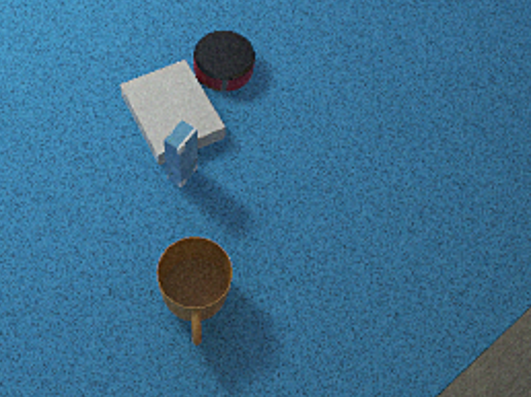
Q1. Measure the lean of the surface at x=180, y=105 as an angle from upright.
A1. 90°

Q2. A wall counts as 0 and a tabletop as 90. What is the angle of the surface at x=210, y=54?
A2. 89°

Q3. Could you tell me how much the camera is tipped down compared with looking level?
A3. 64°

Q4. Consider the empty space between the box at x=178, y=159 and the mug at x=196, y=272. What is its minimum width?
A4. 10 cm

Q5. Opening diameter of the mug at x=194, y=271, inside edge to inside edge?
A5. 8 cm

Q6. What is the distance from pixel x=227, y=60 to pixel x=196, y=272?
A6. 30 cm

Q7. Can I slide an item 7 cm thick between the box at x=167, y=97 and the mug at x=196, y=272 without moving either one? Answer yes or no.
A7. yes

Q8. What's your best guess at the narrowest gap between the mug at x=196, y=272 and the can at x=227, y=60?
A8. 25 cm

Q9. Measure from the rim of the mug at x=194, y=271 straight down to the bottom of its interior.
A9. 6 cm

